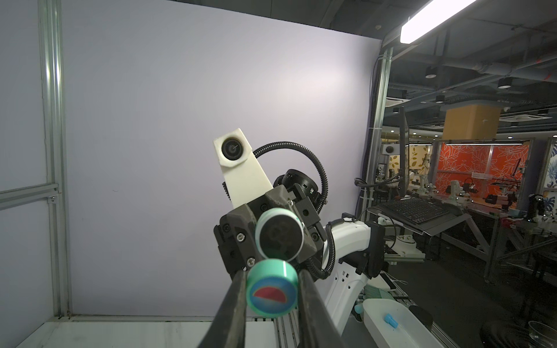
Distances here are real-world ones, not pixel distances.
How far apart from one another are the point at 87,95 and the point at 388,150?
99.1cm

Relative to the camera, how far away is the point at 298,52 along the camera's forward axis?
25.39 inches

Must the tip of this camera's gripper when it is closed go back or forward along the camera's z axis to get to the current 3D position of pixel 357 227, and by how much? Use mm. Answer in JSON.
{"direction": "forward", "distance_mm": 313}

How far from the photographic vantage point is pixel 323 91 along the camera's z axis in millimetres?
671

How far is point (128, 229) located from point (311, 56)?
82.3cm

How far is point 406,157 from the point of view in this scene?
1.847 feet

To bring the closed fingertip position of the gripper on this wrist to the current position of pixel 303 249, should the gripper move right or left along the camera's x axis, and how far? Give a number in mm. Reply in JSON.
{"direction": "right", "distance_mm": 26}

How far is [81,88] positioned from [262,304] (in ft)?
2.687

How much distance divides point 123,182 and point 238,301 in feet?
2.445

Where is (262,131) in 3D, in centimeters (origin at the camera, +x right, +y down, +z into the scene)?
(-4.1, -12.7, 66.6)

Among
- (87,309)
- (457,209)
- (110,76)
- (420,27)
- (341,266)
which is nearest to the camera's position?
(341,266)

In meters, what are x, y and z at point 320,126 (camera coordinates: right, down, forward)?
(0.163, -0.149, 0.686)

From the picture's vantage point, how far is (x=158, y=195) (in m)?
0.657

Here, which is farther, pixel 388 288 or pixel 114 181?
pixel 388 288

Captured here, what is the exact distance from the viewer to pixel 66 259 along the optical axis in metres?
0.648

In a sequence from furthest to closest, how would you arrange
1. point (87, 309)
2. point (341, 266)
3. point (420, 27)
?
point (87, 309) > point (420, 27) > point (341, 266)

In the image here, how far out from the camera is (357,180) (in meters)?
0.602

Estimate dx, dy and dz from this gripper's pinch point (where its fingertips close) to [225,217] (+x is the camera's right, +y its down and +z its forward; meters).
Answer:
(-0.048, -0.009, 0.096)

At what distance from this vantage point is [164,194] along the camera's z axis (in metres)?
0.659

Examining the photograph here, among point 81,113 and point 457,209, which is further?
point 457,209

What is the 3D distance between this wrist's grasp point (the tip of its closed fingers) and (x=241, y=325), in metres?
0.033

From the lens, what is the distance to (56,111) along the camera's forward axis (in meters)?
0.580

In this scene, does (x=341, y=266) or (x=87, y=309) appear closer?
(x=341, y=266)

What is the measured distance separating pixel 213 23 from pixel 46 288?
0.945 m

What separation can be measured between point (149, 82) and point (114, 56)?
11.7 centimetres

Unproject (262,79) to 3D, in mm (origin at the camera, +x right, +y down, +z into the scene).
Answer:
(-37, -283, 644)

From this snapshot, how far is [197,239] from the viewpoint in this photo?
2.261 ft
